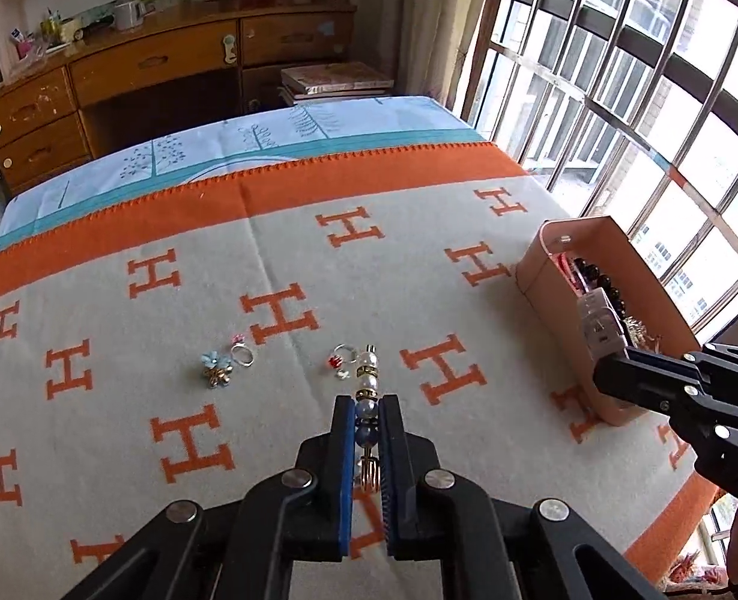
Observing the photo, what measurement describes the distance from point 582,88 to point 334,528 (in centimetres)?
88.4

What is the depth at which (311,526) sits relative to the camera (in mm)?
68

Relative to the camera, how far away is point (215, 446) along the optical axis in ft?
0.64

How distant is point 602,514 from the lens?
0.19m

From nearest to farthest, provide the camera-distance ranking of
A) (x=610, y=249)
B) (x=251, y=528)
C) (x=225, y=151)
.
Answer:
1. (x=251, y=528)
2. (x=610, y=249)
3. (x=225, y=151)

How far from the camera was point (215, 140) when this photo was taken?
1.301 ft

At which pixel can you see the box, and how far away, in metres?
[547,286], 0.269 metres

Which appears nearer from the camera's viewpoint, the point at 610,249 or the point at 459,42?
the point at 610,249

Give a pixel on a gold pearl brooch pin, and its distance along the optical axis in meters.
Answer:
[367, 382], 0.130 meters

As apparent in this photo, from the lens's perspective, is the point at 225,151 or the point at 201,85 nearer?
the point at 225,151

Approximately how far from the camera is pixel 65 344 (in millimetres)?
216

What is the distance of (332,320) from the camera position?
0.26 m

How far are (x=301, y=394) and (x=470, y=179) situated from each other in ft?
0.99

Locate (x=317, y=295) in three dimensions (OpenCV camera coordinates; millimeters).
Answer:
(-38, -3, 272)

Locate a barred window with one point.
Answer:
(692, 88)

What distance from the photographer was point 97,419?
0.622 feet

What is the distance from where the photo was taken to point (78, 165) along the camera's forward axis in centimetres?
81.9

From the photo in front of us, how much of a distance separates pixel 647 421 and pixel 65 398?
0.46m

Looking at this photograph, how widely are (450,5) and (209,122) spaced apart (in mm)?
814

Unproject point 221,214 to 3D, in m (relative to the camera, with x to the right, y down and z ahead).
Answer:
(-0.134, -0.079, 0.314)
